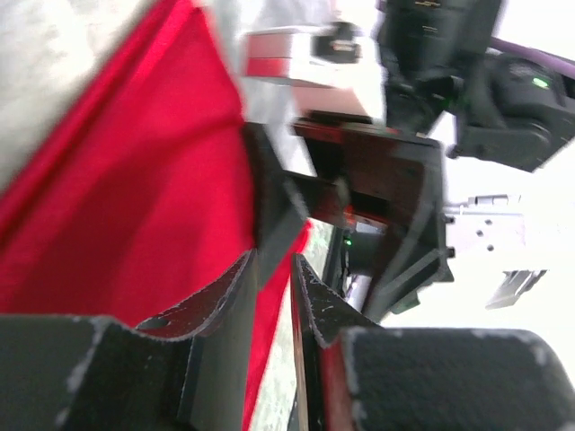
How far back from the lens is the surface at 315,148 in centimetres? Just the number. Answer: 24.7
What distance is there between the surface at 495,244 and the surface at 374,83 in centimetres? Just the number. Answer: 29.6
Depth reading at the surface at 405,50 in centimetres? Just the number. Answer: 22.2
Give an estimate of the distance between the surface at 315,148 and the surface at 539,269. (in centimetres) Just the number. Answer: 32.3
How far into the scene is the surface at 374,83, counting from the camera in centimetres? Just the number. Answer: 19.5
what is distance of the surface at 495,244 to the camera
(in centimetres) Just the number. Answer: 39.7
